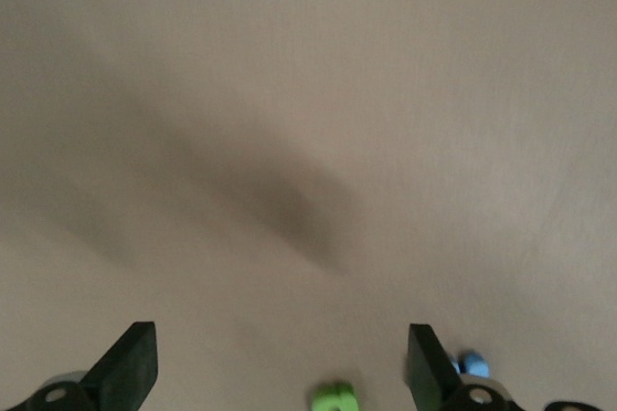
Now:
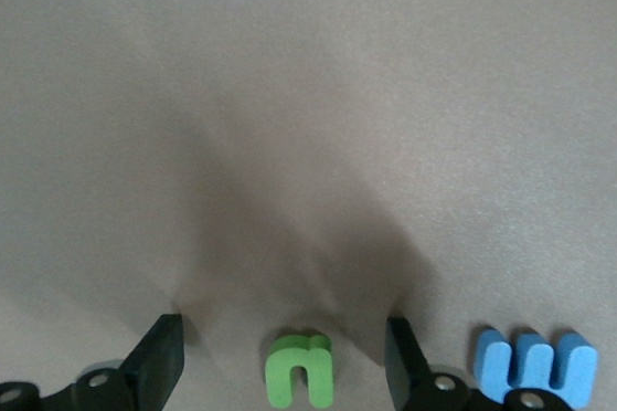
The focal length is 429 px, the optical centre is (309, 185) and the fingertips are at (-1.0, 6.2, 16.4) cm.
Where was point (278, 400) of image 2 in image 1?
out of view
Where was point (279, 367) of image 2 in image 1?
[321, 410]
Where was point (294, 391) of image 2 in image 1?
out of view
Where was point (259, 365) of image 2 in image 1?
[307, 410]
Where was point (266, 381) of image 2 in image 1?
out of view
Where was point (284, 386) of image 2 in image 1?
out of view
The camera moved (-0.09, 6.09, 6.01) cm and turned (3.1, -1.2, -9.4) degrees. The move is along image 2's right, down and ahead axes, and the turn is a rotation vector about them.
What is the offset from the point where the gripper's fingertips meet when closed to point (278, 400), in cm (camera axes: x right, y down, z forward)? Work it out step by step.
Match in image 1: out of view, so can't triangulate
Depth by eye ~ 14.6 cm
Right of the camera = (x - centre x) * depth / focal length = (278 - 309) * 14.6 / 429 = -1.1 cm
Down from the camera = (y - centre y) * depth / focal length = (400 - 185) * 14.6 / 429 = 7.3 cm
From the fingertips = (right, down, depth) - fingertips = (-1.1, 7.3, 14.6) - (-1.0, 6.2, 16.4) = (-0.1, 1.1, -1.8) cm
Would the fingertips close on that exact spot? yes
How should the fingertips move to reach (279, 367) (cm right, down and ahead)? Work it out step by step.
Match in image 1: (321, 410)
Lens distortion: small
With the camera's turn undone = (321, 410) rotated by (-3.1, 1.2, 9.4) degrees = (290, 440)
Disparity in y = 440 - 367 = 73 px
Pixels from centre = 440 - 185 = 255 px
Depth = (focal length * move down - pixels from centre * move ahead) / disparity = (429 * 6.09 - 255 * 6.01) / 73 = (2612.61 - 1532.55) / 73 = 1080.06 / 73 = 14.8 cm
Right of the camera = (x - centre x) * depth / focal length = (279 - 309) * 14.8 / 429 = -1.0 cm
Down from the camera = (y - centre y) * depth / focal length = (367 - 185) * 14.8 / 429 = 6.3 cm
From the fingertips = (right, down, depth) - fingertips = (-1.0, 6.3, 14.8) - (-1.0, 6.2, 16.4) = (0.0, 0.1, -1.6) cm
Would the fingertips close on that exact spot? yes
